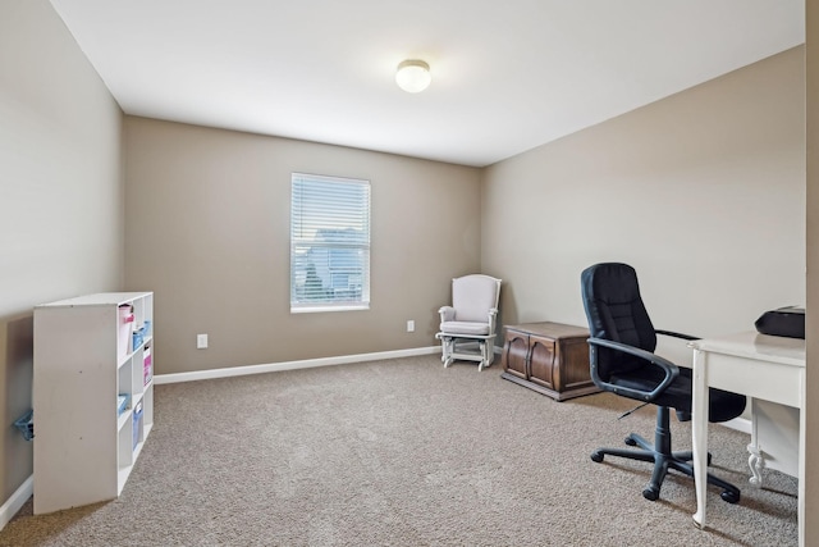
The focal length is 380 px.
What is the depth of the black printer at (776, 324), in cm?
173.3
